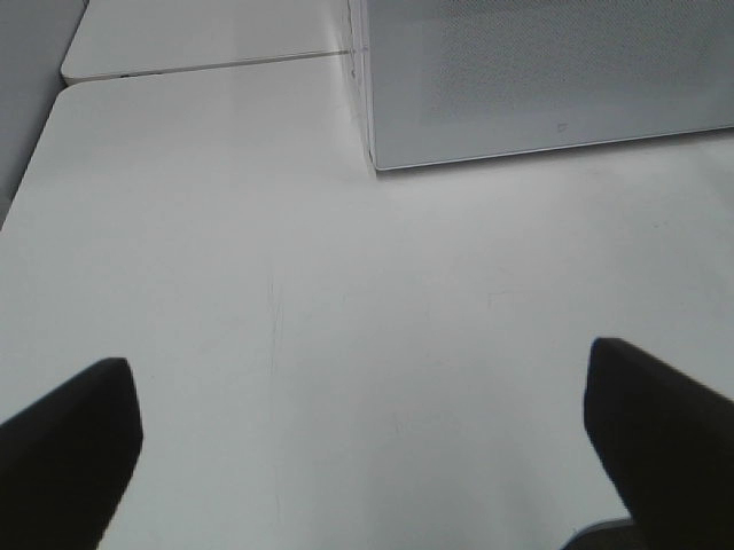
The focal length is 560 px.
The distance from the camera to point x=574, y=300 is 42 centimeters.
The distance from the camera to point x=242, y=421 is 38 centimeters.
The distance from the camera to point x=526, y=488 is 34 centimeters.
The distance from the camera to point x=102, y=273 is 48 centimeters.
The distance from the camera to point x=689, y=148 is 52 centimeters.
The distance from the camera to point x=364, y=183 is 53 centimeters.
